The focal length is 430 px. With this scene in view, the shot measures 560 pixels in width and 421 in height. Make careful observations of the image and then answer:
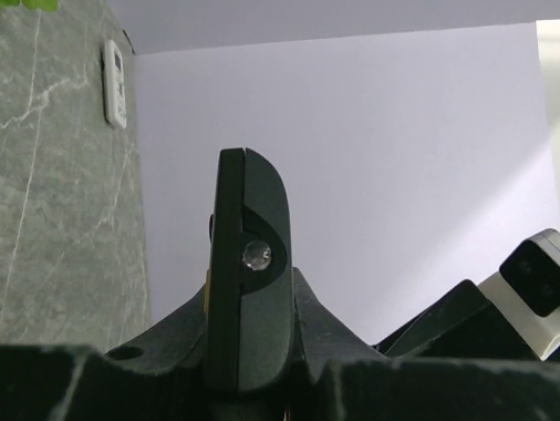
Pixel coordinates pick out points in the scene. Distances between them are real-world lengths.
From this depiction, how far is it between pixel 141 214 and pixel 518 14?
34.32 inches

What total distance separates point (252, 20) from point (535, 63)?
62.0 cm

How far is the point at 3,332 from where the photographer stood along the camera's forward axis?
33.9 centimetres

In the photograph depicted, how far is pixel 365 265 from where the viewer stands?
0.87 meters

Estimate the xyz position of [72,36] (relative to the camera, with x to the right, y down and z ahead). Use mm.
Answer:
(-270, -227, 566)

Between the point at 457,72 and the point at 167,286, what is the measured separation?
754mm

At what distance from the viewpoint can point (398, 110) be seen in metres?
0.92

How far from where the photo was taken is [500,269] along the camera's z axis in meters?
0.29

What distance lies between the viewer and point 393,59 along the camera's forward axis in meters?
0.94

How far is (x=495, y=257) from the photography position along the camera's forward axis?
0.90 meters

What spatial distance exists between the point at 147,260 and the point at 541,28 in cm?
99.0

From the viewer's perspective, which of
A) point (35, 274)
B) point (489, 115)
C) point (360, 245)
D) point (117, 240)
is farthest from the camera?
point (489, 115)

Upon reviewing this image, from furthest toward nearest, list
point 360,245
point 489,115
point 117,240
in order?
point 489,115 > point 360,245 > point 117,240

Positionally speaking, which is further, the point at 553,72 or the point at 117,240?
the point at 553,72

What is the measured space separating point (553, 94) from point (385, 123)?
414 mm

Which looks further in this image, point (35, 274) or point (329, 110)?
point (329, 110)

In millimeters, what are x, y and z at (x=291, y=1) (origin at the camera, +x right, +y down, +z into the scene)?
(22, -392, 821)

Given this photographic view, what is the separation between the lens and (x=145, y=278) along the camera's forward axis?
0.78 metres

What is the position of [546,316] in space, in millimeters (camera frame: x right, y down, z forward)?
(168, 67, 270)

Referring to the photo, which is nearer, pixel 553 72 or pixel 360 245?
pixel 360 245

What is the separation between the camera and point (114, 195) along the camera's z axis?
661mm

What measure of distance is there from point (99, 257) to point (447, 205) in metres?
0.68

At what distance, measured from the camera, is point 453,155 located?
35.98 inches
